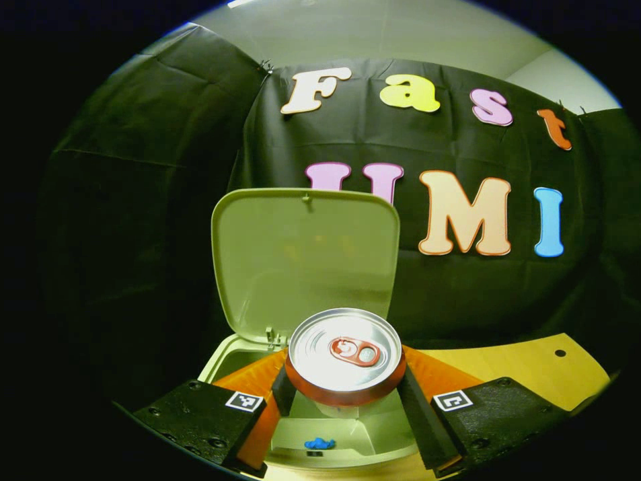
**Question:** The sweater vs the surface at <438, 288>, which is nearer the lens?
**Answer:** not in the image

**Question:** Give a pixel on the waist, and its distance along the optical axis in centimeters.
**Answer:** waist not found

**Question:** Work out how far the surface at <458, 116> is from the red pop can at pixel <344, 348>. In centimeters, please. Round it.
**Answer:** 85 centimetres

